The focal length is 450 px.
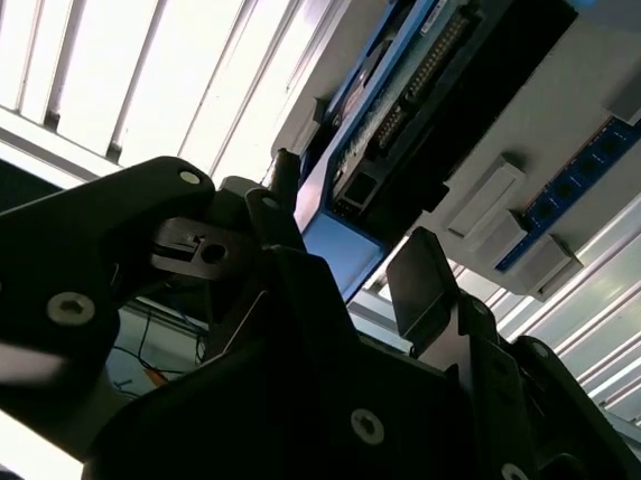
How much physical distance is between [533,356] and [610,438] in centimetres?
2.4

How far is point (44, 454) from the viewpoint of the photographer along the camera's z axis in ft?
0.20

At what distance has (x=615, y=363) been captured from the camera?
353mm

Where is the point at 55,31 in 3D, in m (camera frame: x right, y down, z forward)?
(-0.145, -0.114, 0.241)

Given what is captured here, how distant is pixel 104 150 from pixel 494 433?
276 mm

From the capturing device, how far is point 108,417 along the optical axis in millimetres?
65

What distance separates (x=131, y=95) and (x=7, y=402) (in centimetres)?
23.4

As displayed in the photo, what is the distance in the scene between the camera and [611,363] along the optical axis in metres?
0.35

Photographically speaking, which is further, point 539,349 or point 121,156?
point 121,156

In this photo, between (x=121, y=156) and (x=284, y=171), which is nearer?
(x=284, y=171)

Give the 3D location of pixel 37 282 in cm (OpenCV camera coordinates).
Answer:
(-4.3, 0.6, 6.7)

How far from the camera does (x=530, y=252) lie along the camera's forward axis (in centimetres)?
28.6

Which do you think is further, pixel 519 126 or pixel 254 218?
pixel 519 126

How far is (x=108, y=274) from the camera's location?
79 mm

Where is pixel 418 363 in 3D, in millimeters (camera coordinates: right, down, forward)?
(21, 27, 96)

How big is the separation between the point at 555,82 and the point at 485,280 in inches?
5.47

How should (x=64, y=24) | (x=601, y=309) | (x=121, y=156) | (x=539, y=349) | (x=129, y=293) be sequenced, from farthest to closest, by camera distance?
(x=601, y=309), (x=121, y=156), (x=64, y=24), (x=539, y=349), (x=129, y=293)

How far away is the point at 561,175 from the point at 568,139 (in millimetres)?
21

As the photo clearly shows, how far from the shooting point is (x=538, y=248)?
285 millimetres

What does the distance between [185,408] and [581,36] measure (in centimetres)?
25.3

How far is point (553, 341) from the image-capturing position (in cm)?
34.3

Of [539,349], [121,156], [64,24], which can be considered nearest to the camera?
[539,349]

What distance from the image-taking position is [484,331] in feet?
0.37
